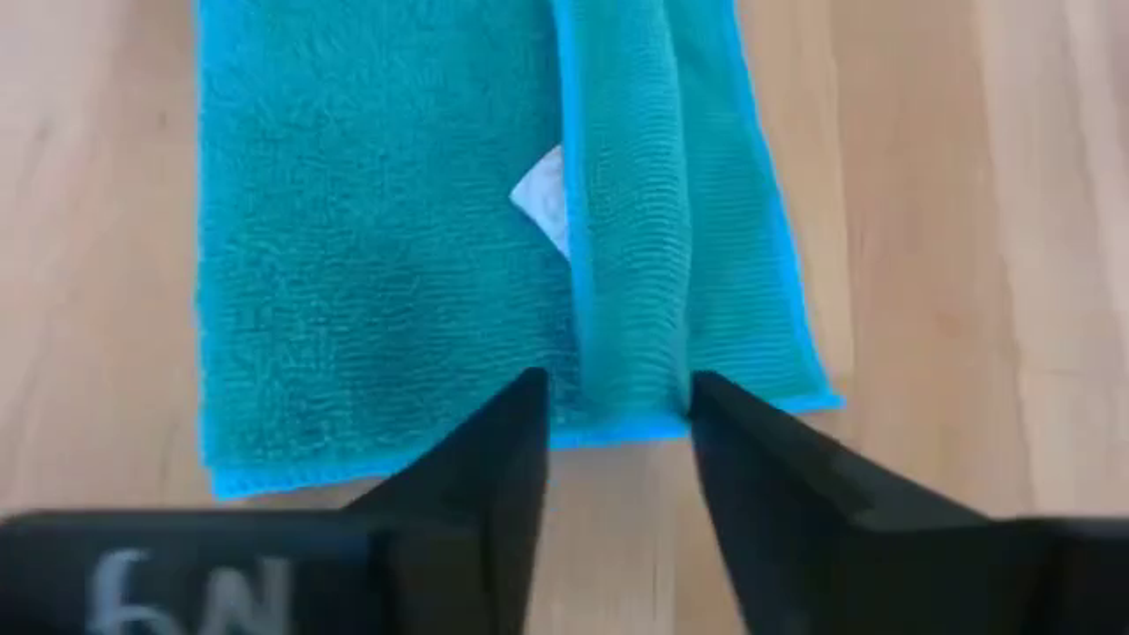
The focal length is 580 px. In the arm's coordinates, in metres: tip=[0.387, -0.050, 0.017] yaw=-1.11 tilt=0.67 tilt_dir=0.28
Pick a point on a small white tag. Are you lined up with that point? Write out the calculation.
Small white tag: at (538, 193)
Spot straight below the gripper: (617, 417)
Error right in the image ≈ -0.016 m
Error up in the image ≈ 0.051 m
Image right, in the arm's axes = (cos(yaw), sin(yaw)) = (cos(-1.11), sin(-1.11)) = (0.445, -0.896)
Image up, in the arm's axes = (-sin(yaw), cos(yaw)) = (0.896, 0.445)
Move = error right * image right + error up * image up = -0.016 * (0.445, -0.896) + 0.051 * (0.896, 0.445) = (0.039, 0.037) m
Target = tip + move = (0.387, -0.050) + (0.039, 0.037) = (0.426, -0.013) m
Distance to move = sqrt(0.039^2 + 0.037^2) = 0.054 m
Lined up (within 0.02 m)? 0.054 >= 0.02, so no
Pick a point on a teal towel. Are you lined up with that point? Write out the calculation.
Teal towel: at (390, 291)
Spot straight below the gripper: (617, 417)
Error right in the image ≈ -0.047 m
Error up in the image ≈ 0.027 m
Image right, in the arm's axes = (cos(yaw), sin(yaw)) = (cos(-1.11), sin(-1.11)) = (0.445, -0.896)
Image up, in the arm's axes = (-sin(yaw), cos(yaw)) = (0.896, 0.445)
Move = error right * image right + error up * image up = -0.047 * (0.445, -0.896) + 0.027 * (0.896, 0.445) = (0.003, 0.054) m
Target = tip + move = (0.387, -0.050) + (0.003, 0.054) = (0.390, 0.004) m
Distance to move = sqrt(0.003^2 + 0.054^2) = 0.054 m
Lined up (within 0.02 m)? 0.054 >= 0.02, so no
